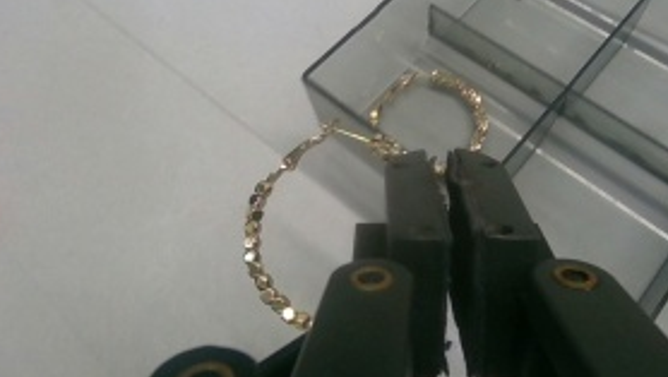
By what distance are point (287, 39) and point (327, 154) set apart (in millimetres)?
60

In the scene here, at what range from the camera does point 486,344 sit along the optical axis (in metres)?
0.073

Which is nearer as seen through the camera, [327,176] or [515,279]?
[515,279]

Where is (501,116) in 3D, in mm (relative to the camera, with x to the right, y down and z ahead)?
(63, -27, 191)

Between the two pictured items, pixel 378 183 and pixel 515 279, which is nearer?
pixel 515 279

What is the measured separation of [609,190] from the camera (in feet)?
0.566

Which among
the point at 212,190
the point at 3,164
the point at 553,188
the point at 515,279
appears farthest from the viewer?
the point at 3,164

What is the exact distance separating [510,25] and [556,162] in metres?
0.065

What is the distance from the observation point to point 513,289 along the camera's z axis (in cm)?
7.2

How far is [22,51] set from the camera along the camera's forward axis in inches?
9.71

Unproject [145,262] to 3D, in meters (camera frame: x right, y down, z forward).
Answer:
(-0.066, 0.026, 0.195)

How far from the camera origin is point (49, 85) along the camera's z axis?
236mm

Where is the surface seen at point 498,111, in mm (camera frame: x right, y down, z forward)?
(63, -29, 192)

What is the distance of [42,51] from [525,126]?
8.33 inches

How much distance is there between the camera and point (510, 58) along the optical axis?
178mm

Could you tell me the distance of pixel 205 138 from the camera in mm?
212

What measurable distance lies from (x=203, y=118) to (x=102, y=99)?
46 millimetres

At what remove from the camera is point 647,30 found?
196 millimetres

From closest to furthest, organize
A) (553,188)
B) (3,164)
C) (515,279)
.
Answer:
(515,279)
(553,188)
(3,164)

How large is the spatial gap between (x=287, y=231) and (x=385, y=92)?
0.217ft

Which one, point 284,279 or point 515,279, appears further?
point 284,279

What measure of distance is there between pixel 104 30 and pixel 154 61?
0.110 feet

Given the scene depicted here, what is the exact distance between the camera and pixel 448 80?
7.81 inches
